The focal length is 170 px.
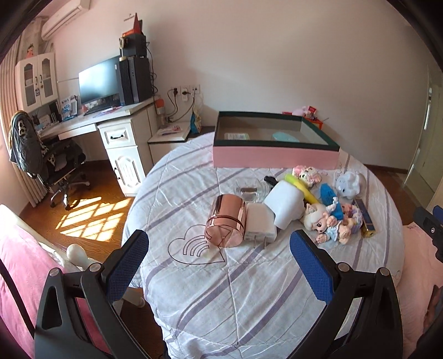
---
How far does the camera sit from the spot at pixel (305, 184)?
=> 27.6 centimeters
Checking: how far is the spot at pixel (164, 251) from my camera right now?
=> 18.7 centimeters
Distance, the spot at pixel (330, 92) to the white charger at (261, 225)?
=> 166.3 centimeters
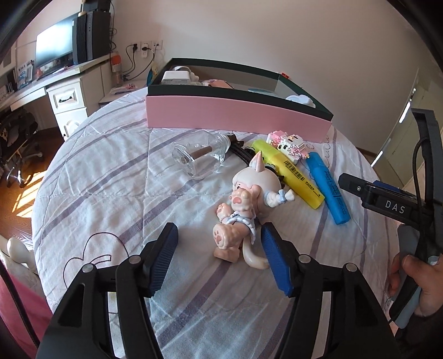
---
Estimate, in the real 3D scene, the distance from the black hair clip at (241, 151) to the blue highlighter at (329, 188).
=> 10.6 centimeters
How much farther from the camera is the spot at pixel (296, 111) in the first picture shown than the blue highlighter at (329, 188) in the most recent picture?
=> 107.1 centimeters
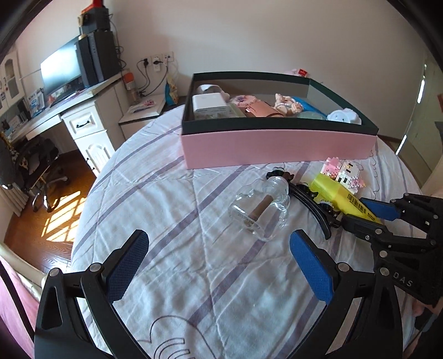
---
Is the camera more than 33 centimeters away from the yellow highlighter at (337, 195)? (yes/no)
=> no
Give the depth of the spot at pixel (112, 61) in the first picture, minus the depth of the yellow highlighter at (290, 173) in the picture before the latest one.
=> 78.8 centimeters
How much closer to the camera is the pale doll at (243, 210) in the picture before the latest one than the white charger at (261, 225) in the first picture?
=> 9.1 centimeters
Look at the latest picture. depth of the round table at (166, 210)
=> 15.1 centimeters
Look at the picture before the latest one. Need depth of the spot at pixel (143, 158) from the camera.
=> 16.2 centimeters
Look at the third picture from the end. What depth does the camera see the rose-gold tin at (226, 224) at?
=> 17.7 centimeters
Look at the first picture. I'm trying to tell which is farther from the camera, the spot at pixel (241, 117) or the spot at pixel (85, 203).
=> the spot at pixel (85, 203)
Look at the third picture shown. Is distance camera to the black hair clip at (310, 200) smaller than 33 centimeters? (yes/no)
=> yes
